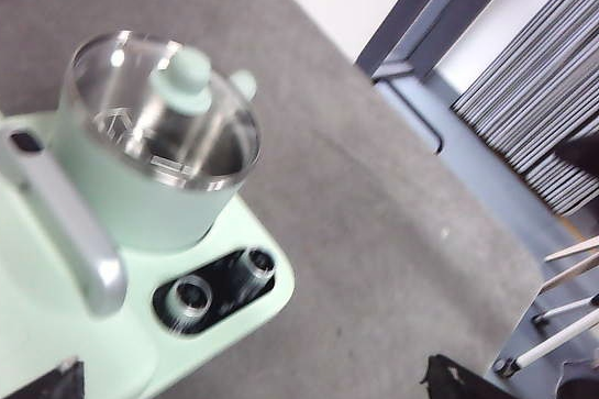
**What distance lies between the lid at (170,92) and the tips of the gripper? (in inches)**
11.5 inches.

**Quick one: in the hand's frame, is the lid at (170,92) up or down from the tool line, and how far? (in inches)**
2.1 inches up.

